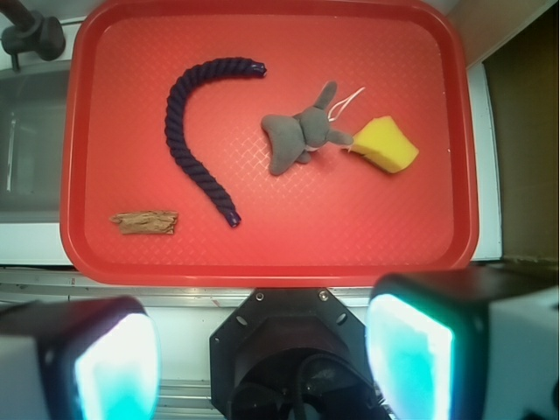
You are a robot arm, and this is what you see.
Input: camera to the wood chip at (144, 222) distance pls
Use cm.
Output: 26.4 cm
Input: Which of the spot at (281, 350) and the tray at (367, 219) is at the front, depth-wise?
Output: the spot at (281, 350)
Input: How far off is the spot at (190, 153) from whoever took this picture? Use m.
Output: 0.272 m
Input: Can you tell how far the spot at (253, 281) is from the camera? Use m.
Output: 0.266 m
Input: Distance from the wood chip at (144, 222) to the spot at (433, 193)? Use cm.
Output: 28.2 cm
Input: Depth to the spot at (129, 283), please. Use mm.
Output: 263 mm
